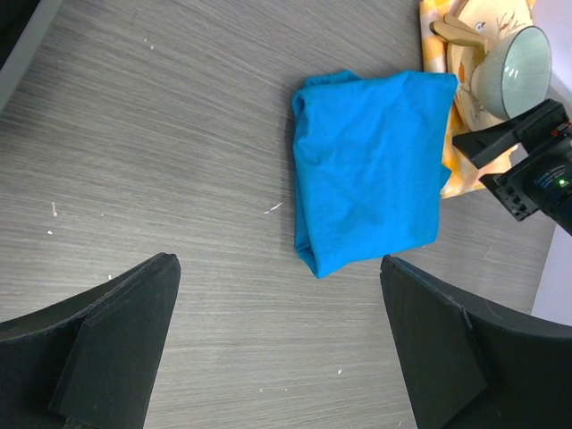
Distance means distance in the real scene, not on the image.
The Euclidean distance from the spot at (378, 36) to the spot at (307, 360) measures 38.1 centimetres.
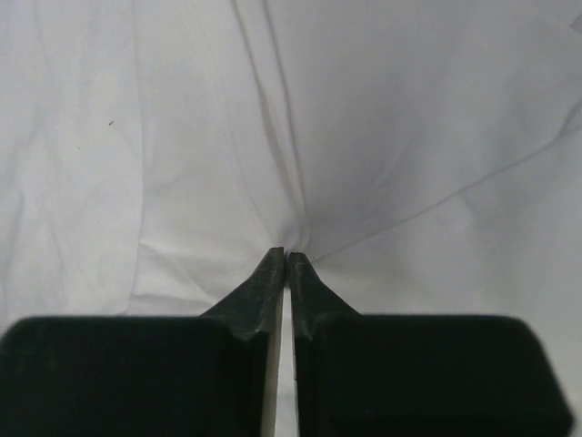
The Euclidean distance from the spot at (94, 99) to the spot at (526, 184) measures 18.5 centimetres.
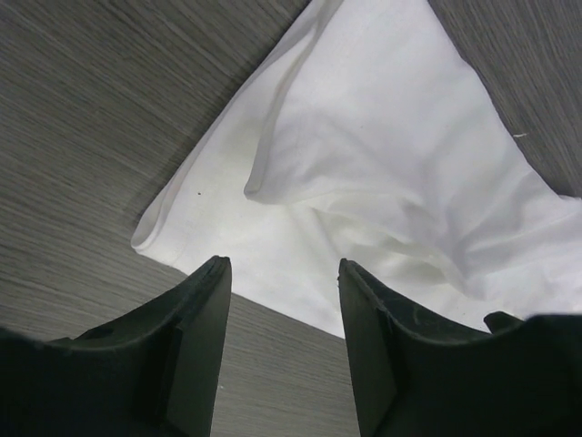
The Euclidean distance from the spot at (406, 86) to the spot at (197, 91) measures 12.4 centimetres.
